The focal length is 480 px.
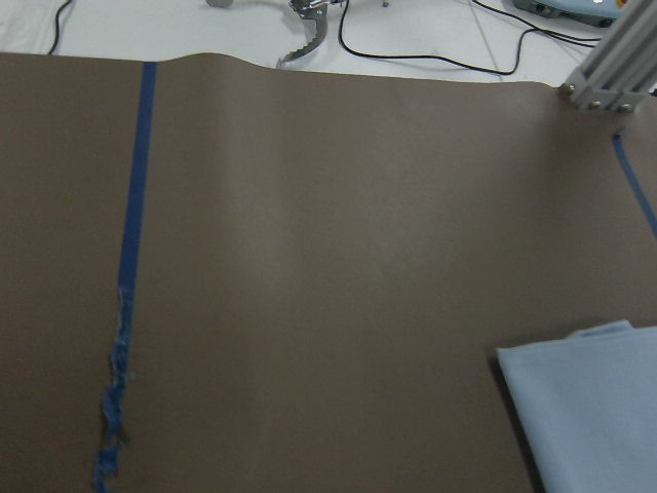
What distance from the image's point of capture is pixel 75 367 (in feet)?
0.820

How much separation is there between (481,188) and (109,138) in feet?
0.902

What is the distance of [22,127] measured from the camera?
31.7cm

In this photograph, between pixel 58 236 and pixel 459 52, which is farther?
pixel 459 52

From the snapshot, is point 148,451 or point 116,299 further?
point 116,299

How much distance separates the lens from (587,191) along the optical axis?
0.396 m

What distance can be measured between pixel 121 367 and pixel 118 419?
0.027 metres

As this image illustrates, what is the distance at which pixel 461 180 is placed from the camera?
373mm

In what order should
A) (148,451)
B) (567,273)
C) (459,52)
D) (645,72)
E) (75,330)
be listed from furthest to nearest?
(459,52) > (645,72) > (567,273) > (75,330) > (148,451)

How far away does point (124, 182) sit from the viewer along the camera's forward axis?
31.1 centimetres

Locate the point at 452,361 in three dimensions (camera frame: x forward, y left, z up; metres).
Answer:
(0.295, -0.076, -0.069)

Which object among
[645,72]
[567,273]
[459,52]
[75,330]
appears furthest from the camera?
[459,52]

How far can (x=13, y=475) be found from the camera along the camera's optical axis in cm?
22.1

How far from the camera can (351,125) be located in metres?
0.378

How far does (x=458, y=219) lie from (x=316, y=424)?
181 mm

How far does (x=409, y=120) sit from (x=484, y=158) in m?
0.069

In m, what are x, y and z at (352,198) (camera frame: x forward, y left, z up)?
(0.343, -0.017, 0.036)

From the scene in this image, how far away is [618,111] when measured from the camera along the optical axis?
0.458m

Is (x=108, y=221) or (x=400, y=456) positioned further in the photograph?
(x=108, y=221)

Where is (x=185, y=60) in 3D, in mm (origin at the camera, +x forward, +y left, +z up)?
(376, 113, 149)

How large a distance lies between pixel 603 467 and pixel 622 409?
0.042 meters

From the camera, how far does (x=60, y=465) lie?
0.227 meters

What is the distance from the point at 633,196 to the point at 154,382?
399mm
